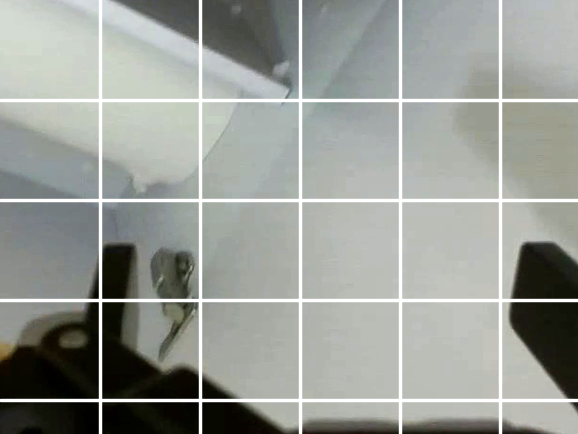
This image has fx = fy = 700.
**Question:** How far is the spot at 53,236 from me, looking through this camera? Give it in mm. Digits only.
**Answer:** 707

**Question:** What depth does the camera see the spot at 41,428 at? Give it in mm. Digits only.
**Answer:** 112

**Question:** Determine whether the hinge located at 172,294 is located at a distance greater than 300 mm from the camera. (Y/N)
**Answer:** Y

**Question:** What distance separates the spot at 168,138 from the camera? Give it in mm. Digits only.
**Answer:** 641

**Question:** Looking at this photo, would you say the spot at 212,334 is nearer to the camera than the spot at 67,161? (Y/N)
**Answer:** Y

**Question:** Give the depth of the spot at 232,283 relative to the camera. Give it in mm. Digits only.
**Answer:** 539

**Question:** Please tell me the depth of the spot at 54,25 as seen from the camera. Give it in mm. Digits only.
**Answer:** 564

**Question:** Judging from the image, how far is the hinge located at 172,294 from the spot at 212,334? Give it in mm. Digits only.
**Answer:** 66

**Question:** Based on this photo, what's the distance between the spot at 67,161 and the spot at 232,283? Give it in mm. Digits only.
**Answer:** 323

